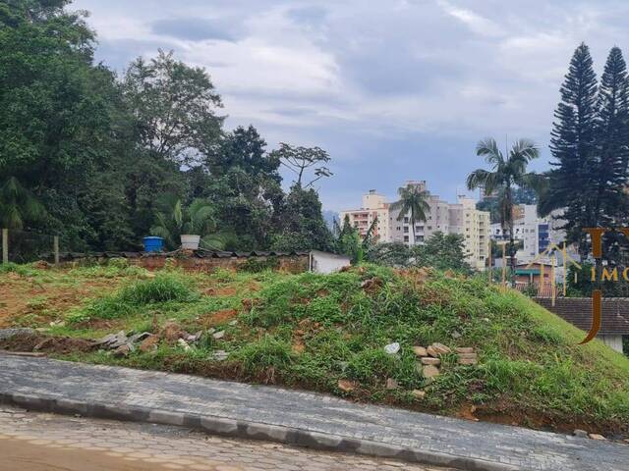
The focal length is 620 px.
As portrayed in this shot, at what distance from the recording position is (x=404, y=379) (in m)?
6.88

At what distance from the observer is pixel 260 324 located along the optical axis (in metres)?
8.23

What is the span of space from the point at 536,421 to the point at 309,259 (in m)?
12.2

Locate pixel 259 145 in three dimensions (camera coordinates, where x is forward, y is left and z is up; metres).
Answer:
(35.25, 3.11, 5.12)

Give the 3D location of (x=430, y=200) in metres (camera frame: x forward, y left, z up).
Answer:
(71.88, -13.53, 4.05)

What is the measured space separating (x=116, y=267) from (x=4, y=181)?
691 centimetres

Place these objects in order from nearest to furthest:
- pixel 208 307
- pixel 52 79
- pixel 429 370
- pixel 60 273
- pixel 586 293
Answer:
pixel 429 370
pixel 208 307
pixel 60 273
pixel 52 79
pixel 586 293

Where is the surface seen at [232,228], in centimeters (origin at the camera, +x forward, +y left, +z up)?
(2798, 371, 33)

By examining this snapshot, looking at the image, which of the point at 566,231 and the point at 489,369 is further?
the point at 566,231

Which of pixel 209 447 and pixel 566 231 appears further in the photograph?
pixel 566 231

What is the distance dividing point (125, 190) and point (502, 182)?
20.6 m

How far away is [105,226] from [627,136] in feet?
90.1

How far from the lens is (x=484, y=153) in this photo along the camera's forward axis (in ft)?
115

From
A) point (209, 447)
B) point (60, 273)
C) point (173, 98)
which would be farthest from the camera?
point (173, 98)

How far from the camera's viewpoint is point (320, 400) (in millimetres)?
6539

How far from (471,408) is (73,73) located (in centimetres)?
1678

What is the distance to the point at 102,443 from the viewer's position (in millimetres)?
4812

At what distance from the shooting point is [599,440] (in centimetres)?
627

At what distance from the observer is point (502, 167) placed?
34594 mm

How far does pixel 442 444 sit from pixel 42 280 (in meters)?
9.48

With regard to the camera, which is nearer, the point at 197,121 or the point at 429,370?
the point at 429,370

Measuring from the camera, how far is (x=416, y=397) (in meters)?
6.64

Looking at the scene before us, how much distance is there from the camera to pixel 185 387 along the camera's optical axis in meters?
6.68
